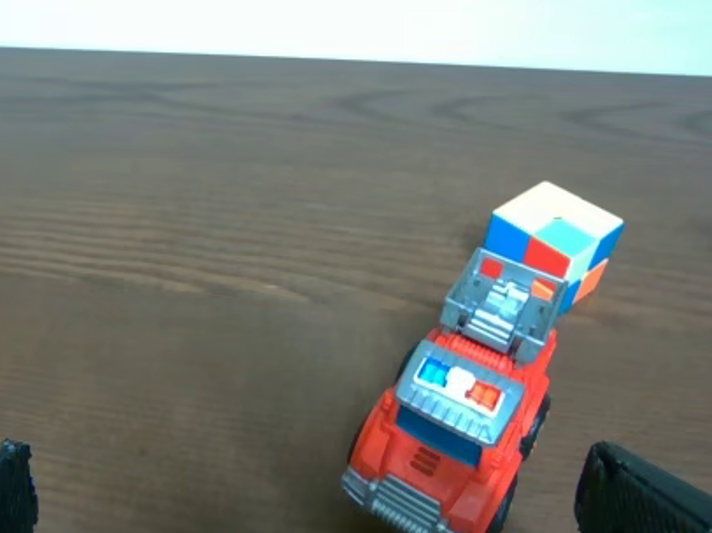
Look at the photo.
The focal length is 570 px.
I need to move sideways to line up with the multicoloured cube at (551, 230), and the move is 13.2 centimetres to the right.
The remaining forward travel before the fingers are even with the multicoloured cube at (551, 230) is 20.3 centimetres.
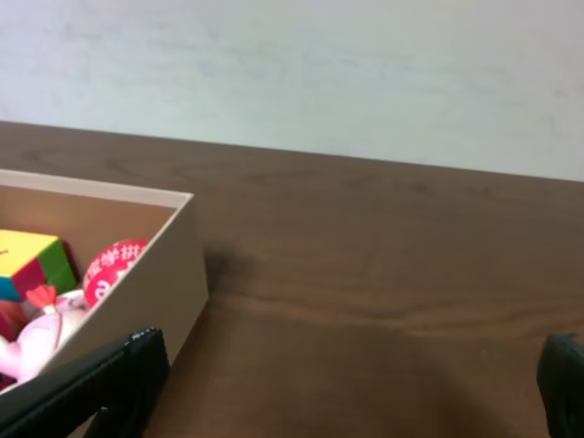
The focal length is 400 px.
I need to move sideways to line up with the multicoloured cube at (16, 262), and the move is 24.0 centimetres to the left.
The remaining forward travel before the fingers are even with the multicoloured cube at (16, 262) is 17.0 centimetres.
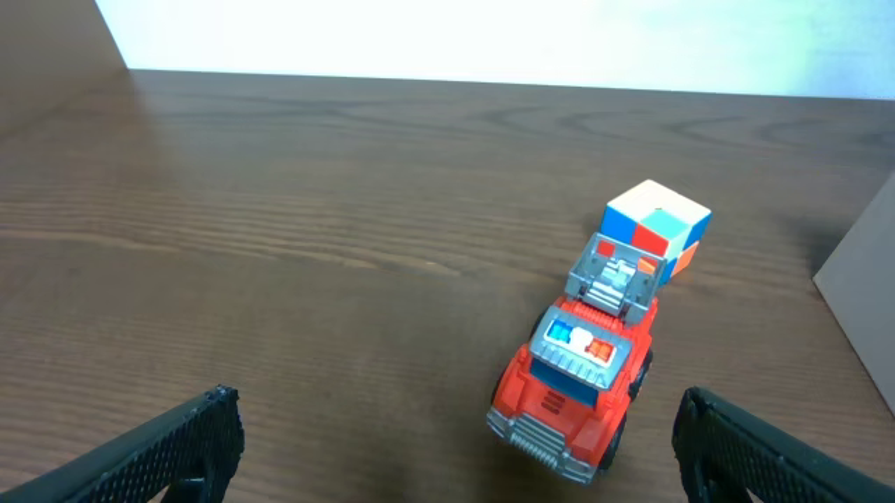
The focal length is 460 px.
I need to move sideways to line up with the multicoloured cube at (653, 218), and the move is 13.2 centimetres to the right.
The remaining forward travel before the fingers are even with the multicoloured cube at (653, 218) is 20.3 centimetres.
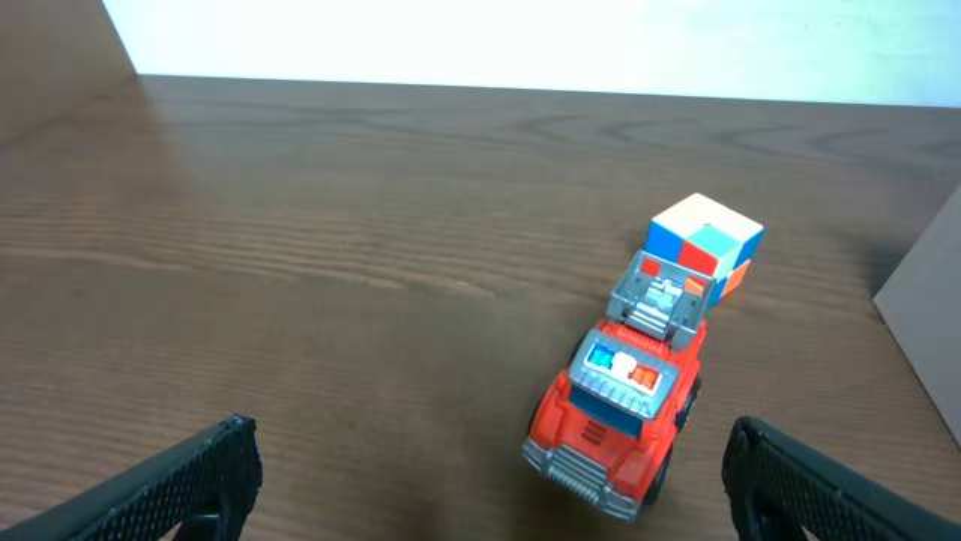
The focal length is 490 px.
I need to move sideways to line up with the multicoloured cube at (701, 235), and the move is 13.2 centimetres to the right.
The remaining forward travel before the fingers are even with the multicoloured cube at (701, 235) is 20.3 centimetres.
